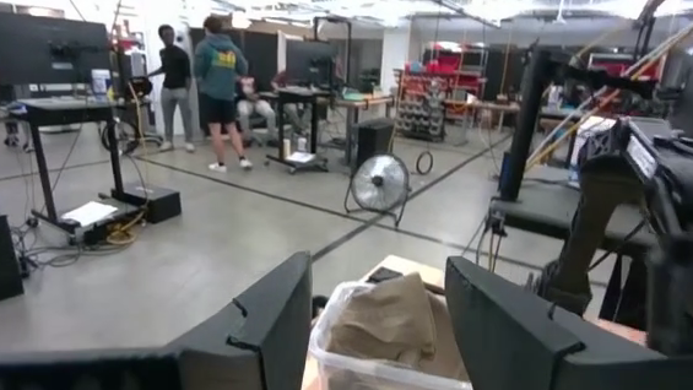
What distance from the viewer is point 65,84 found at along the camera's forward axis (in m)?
2.821

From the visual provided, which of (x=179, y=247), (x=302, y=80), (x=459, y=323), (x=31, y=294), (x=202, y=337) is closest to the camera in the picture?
(x=202, y=337)

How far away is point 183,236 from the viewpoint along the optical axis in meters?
3.168

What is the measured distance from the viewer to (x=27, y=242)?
9.752 ft

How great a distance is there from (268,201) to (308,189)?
558 mm

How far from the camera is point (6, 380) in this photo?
0.035 m

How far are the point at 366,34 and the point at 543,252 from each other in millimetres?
3922

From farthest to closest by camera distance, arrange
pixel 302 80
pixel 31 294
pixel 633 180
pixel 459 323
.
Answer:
1. pixel 302 80
2. pixel 31 294
3. pixel 633 180
4. pixel 459 323

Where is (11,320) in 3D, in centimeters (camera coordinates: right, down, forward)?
(-181.7, 68.2, 212.3)

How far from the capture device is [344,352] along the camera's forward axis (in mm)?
509

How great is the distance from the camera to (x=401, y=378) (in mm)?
467

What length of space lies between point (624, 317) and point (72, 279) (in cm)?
291.4

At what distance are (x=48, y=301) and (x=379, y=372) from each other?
8.467 ft

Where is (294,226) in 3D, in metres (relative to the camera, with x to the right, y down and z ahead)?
(-0.441, 0.269, 3.397)

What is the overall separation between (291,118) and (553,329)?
16.506 feet

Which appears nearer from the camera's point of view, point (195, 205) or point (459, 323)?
point (459, 323)

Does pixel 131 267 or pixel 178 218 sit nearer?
pixel 131 267

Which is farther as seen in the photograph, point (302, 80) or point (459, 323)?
point (302, 80)

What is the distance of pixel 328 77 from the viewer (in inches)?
189.95

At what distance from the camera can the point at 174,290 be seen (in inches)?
96.67

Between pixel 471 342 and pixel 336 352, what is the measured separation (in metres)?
0.458

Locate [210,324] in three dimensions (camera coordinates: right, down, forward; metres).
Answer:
(-0.023, 0.022, 0.066)

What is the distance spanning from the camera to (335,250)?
119.43 inches
